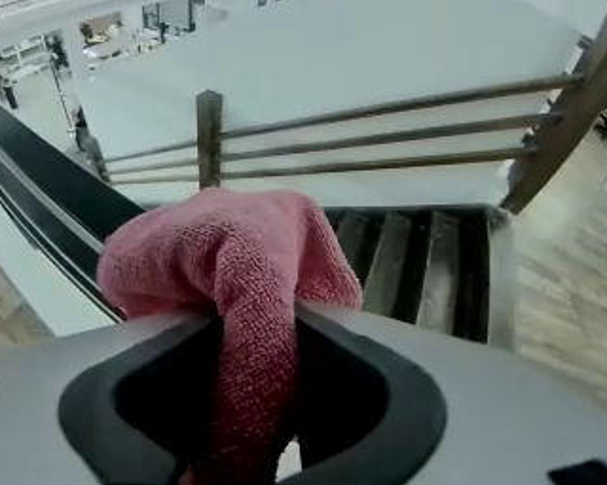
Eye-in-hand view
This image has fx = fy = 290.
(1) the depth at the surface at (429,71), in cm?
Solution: 132.4cm
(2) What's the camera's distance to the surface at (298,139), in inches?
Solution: 77.0in
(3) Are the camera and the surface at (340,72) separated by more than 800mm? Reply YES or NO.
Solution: YES
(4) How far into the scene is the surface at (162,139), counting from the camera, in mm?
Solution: 2593mm
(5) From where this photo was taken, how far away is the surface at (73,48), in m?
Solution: 3.553m
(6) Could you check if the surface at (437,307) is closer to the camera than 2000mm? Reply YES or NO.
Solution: YES
